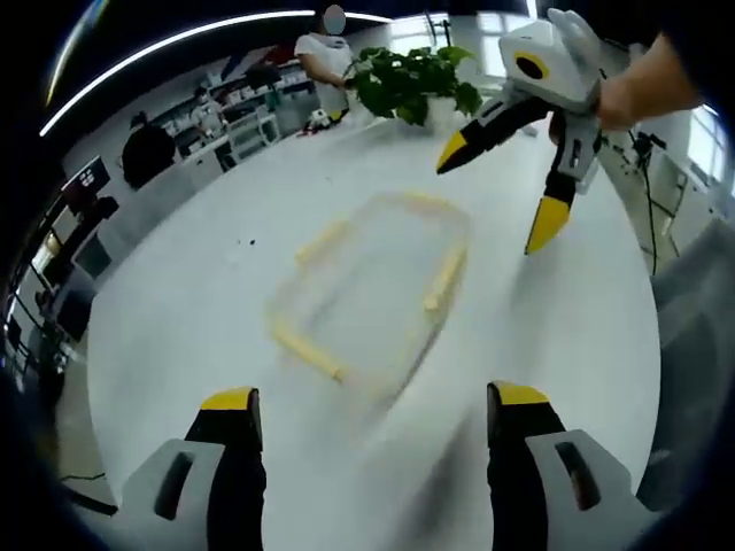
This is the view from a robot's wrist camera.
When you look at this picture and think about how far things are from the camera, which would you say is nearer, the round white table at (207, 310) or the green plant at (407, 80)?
round white table
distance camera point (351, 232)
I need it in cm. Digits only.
32.4
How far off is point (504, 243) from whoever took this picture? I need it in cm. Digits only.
26.6
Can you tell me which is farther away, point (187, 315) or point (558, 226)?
point (187, 315)
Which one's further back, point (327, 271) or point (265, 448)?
point (327, 271)
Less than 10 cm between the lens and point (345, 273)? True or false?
false
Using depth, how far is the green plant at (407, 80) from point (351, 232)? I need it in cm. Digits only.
45.6
